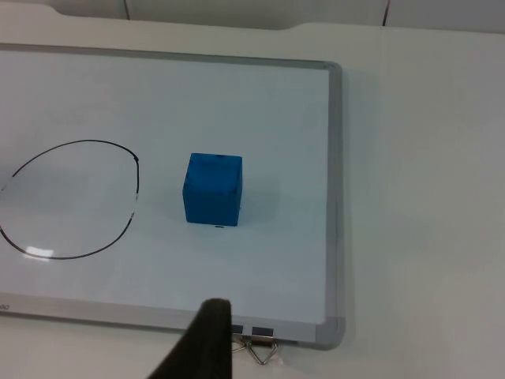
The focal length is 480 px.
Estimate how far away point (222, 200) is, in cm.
43.2
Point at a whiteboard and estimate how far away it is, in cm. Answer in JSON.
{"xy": [102, 129], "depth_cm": 55.7}
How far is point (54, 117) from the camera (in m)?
0.57
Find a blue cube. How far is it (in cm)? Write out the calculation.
Location: (213, 183)
Endpoints: (210, 224), (215, 154)
Size in the image = √((215 - 210)² + (224 - 154)²) = 70 px
True size ≈ 6.6 cm
Depth = focal length · true size / size in the image = 480 · 6.6 / 70 = 45.3 cm
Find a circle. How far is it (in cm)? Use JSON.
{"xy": [69, 201], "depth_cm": 48.8}
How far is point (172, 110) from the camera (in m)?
0.58
